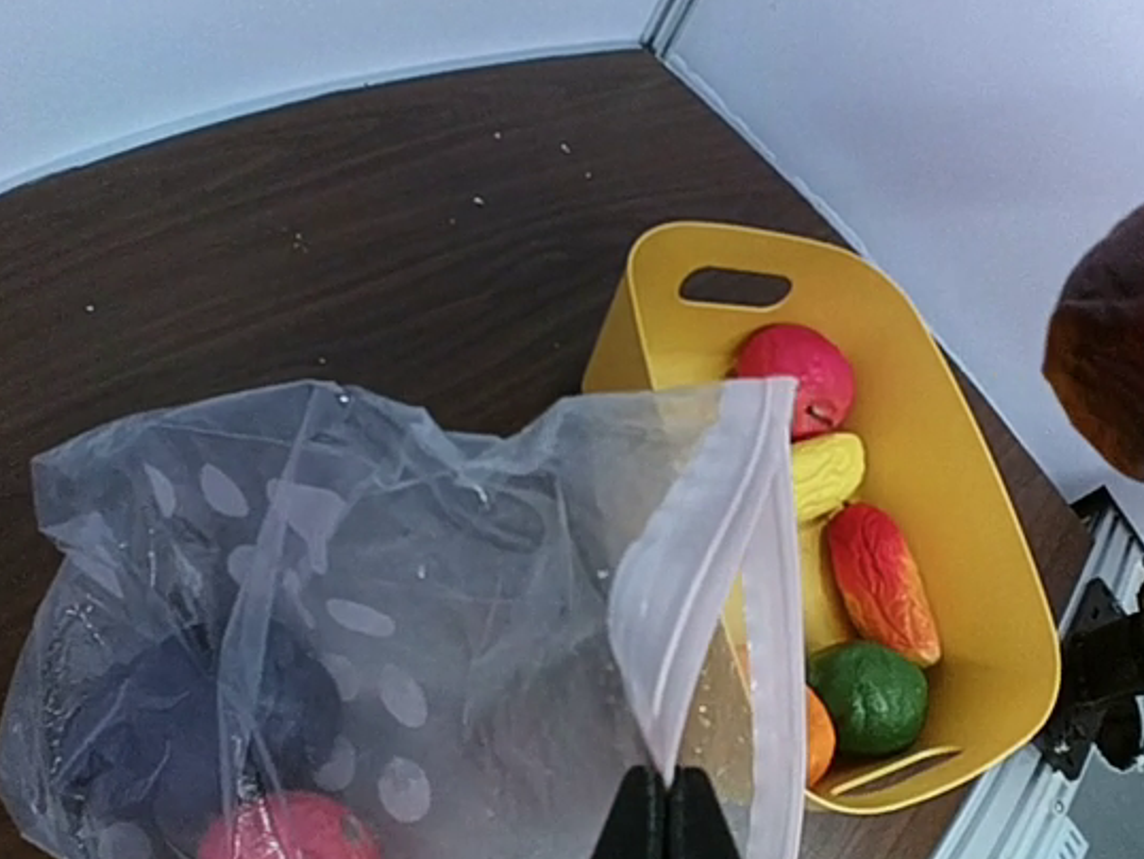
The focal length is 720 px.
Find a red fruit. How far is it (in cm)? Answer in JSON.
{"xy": [783, 351], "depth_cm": 45.0}
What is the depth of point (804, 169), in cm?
72.2
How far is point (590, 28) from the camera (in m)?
0.681
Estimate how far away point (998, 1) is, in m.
0.513
